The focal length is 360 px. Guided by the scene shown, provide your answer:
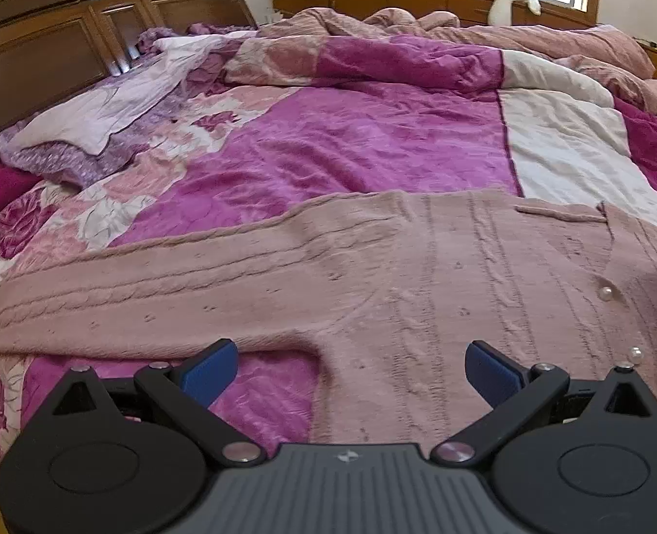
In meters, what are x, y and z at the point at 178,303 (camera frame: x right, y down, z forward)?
(-0.114, 0.028, 0.259)

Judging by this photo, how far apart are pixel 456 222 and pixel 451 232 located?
0.062 feet

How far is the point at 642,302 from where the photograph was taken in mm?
231

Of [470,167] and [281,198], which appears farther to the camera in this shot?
[470,167]

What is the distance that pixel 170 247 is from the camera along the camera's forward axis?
306 millimetres

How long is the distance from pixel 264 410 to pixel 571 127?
0.674 metres

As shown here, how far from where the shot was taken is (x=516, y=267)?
0.279m

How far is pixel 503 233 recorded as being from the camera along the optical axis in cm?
31.2

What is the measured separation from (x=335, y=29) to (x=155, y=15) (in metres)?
0.714

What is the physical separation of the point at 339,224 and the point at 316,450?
0.855ft

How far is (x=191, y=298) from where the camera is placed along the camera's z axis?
0.859ft

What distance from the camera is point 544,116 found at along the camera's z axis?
1.818 feet

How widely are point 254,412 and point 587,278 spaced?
289 millimetres

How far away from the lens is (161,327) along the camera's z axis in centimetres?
24.2

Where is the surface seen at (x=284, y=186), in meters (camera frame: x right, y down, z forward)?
(-0.048, -0.085, 0.380)

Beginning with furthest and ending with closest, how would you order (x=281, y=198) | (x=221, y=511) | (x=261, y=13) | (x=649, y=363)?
(x=261, y=13) > (x=281, y=198) > (x=649, y=363) > (x=221, y=511)

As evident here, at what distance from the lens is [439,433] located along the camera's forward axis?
0.180 metres

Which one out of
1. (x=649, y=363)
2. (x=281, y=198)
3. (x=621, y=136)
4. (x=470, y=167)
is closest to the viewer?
(x=649, y=363)

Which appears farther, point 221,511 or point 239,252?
point 239,252

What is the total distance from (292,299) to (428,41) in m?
0.733

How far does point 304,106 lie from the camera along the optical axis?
0.609 metres

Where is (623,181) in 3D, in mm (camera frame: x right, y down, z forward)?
(428, -124, 389)

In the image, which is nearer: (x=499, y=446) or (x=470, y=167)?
(x=499, y=446)
